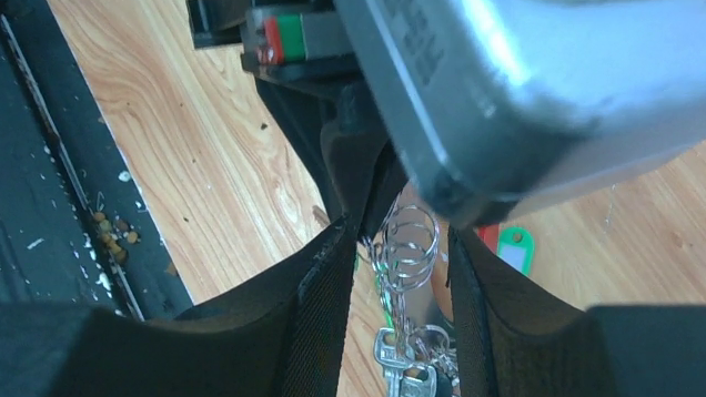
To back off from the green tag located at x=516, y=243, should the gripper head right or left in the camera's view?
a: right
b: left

b

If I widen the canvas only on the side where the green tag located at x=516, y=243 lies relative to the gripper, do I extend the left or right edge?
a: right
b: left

a

